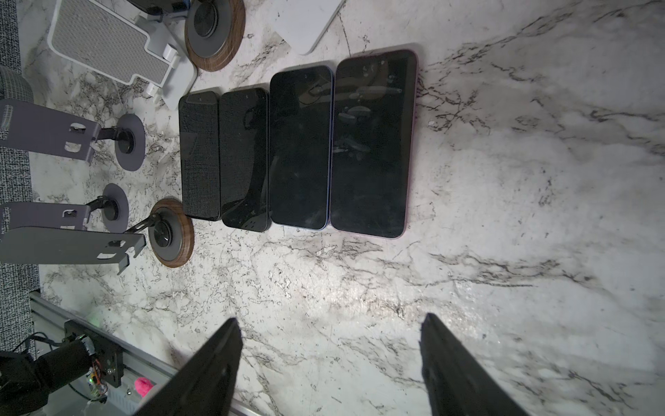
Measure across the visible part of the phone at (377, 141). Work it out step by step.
Real size: about 6.8 cm
Opposite edges: (333, 139), (410, 144)
Apparent size = sqrt((410 - 333)^2 + (144 - 139)^2) = 77 px
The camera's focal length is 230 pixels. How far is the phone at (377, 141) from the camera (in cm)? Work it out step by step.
Depth = focal length * real size / apparent size = 230 * 6.8 / 77 = 20.3 cm
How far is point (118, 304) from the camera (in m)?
0.412
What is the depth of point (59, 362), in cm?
40.1
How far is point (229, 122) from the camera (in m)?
0.268
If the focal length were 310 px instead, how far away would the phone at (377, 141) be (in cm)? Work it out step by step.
Depth = focal length * real size / apparent size = 310 * 6.8 / 77 = 27.4 cm
